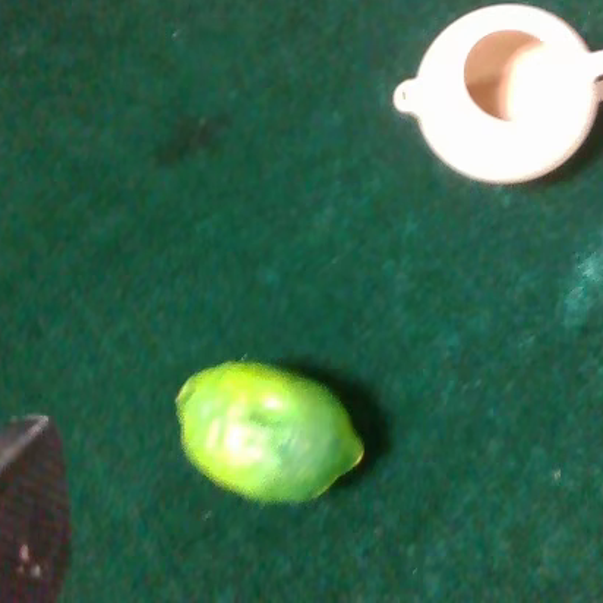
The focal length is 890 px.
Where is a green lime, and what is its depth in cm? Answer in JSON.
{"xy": [267, 431], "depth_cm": 39.7}
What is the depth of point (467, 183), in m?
0.475
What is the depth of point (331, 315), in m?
0.467
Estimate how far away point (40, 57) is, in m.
0.514
